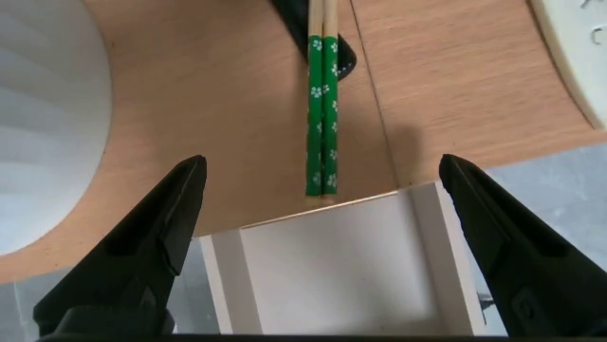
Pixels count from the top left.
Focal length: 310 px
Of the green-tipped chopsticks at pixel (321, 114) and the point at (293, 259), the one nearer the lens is the green-tipped chopsticks at pixel (321, 114).
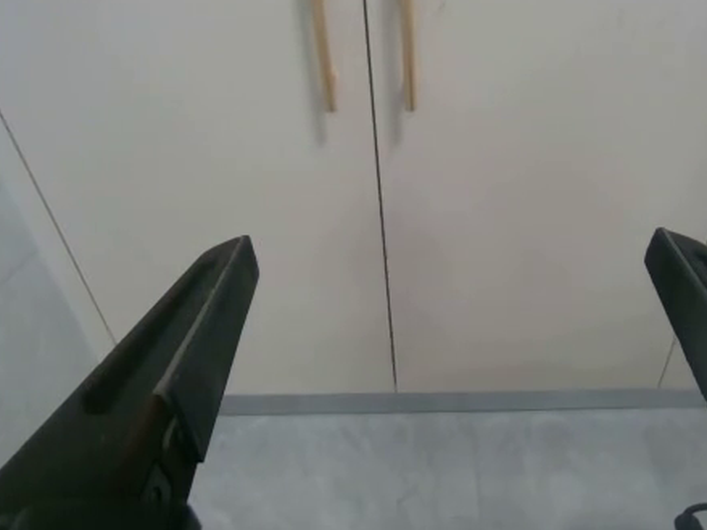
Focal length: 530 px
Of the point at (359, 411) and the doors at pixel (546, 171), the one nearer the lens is the doors at pixel (546, 171).
